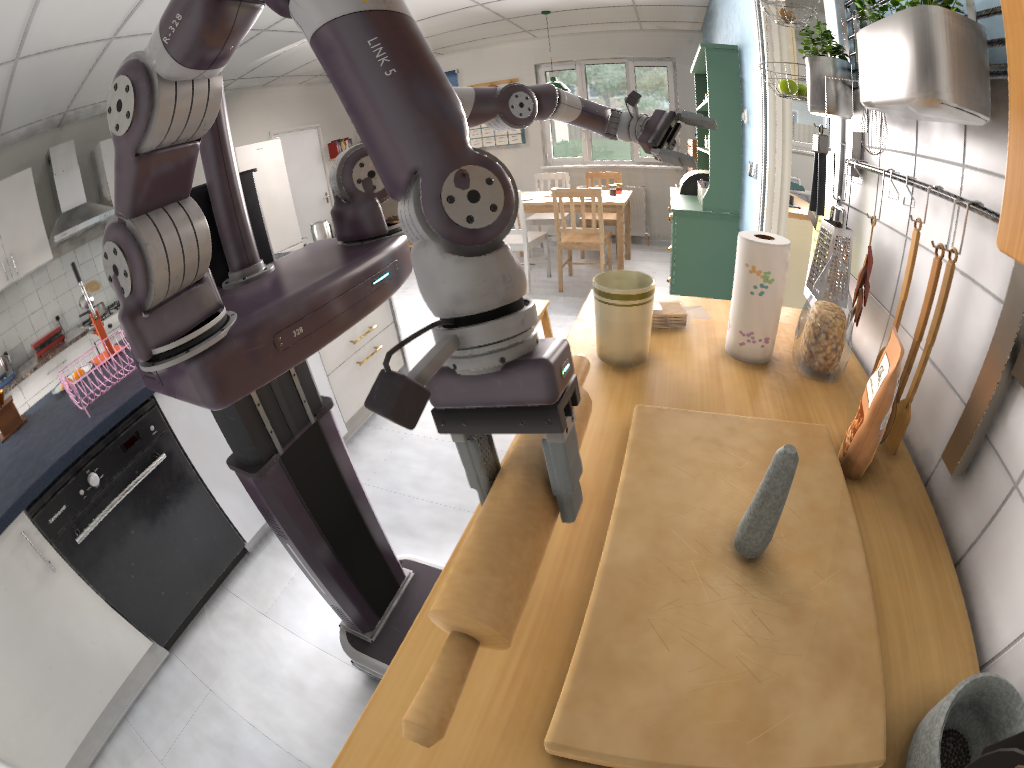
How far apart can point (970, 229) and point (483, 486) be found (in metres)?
0.716

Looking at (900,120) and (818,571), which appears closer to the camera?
(818,571)

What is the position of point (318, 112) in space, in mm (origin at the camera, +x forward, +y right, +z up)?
(4444, -2553, 3582)

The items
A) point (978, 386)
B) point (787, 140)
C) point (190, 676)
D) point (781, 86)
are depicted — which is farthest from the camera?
point (787, 140)

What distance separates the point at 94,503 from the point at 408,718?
4.651ft

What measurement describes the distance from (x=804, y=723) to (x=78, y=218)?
4.184m

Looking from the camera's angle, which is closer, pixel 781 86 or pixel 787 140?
pixel 781 86

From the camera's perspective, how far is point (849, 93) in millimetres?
522

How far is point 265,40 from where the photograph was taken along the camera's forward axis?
2224 millimetres

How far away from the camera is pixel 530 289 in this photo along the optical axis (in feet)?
12.199

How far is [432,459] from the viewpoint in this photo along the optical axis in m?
2.005

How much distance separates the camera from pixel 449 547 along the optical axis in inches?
61.34

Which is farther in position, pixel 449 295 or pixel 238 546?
pixel 238 546

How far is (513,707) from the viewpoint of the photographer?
0.303 metres

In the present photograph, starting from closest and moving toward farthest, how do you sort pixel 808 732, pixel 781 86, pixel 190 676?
pixel 808 732 < pixel 781 86 < pixel 190 676

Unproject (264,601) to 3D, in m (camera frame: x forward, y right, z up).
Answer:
(1.339, -0.977, -0.859)

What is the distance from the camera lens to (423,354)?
2937 millimetres

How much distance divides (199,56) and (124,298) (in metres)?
0.239

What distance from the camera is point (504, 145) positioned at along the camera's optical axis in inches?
186.93

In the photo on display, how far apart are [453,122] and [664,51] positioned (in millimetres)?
5111

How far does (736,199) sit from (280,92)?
5061 millimetres

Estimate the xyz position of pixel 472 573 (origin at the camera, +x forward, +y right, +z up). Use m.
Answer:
(0.242, -0.024, -0.115)

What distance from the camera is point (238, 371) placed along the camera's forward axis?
0.387 m
